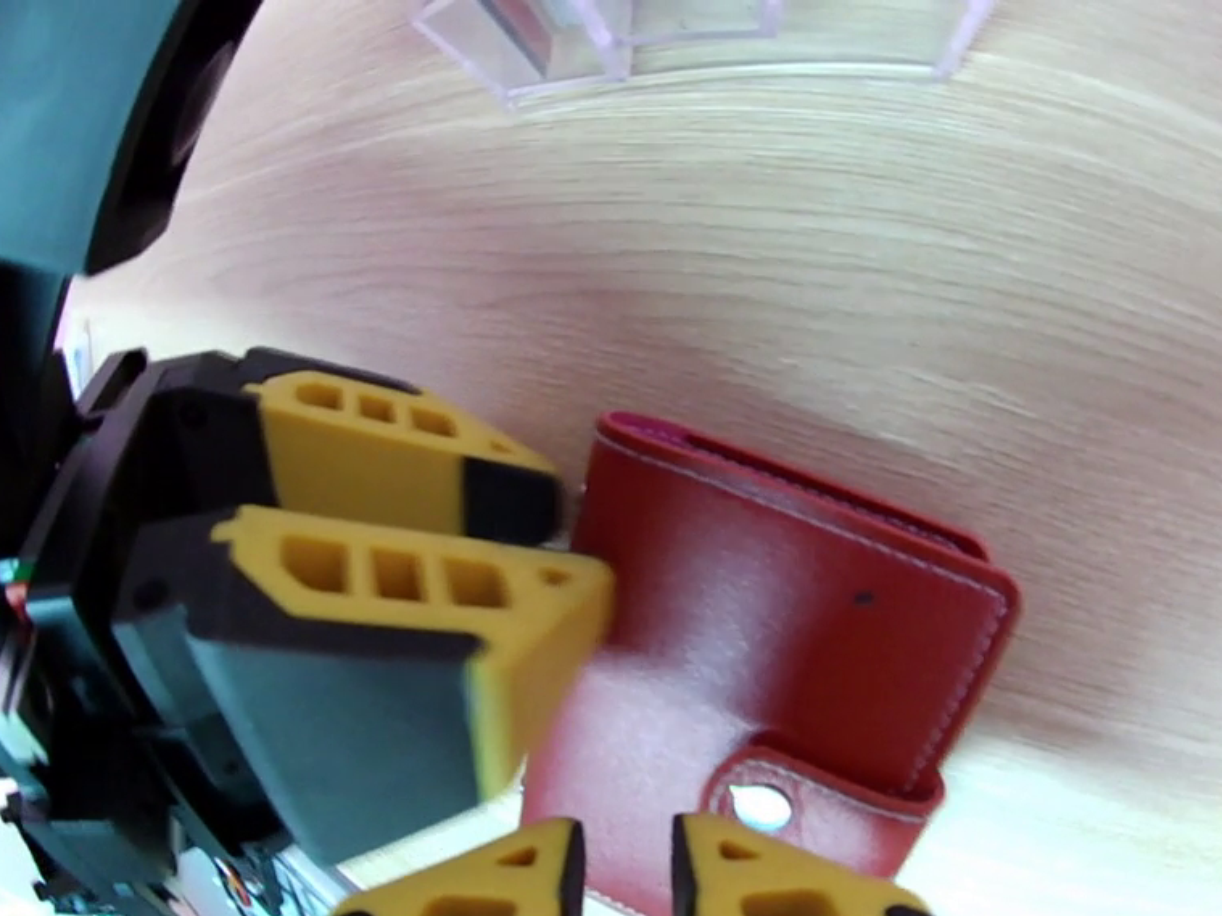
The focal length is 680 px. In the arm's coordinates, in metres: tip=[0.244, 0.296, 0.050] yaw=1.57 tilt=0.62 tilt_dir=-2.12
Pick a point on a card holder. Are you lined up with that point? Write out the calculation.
Card holder: pixel (809, 633)
Spot straight below the gripper: (712, 760)
Offset right in the image ≈ 0.015 m
Offset up in the image ≈ 0.026 m
Image right, in the arm's axes = (cos(yaw), sin(yaw)) = (cos(1.57), sin(1.57)) = (0.001, 1.000)
Image up, in the arm's axes = (-sin(yaw), cos(yaw)) = (-1.000, 0.001)
Move = offset right · image right + offset up · image up = 0.015 · (0.001, 1.000) + 0.026 · (-1.000, 0.001) = (-0.026, 0.015) m
Target = tip + move = (0.244, 0.296) + (-0.026, 0.015) = (0.218, 0.311) m
Distance to move = √((-0.026)² + 0.015²) = 0.030 m
Lined up (within 0.02 m)? 0.030 ≥ 0.02, so no
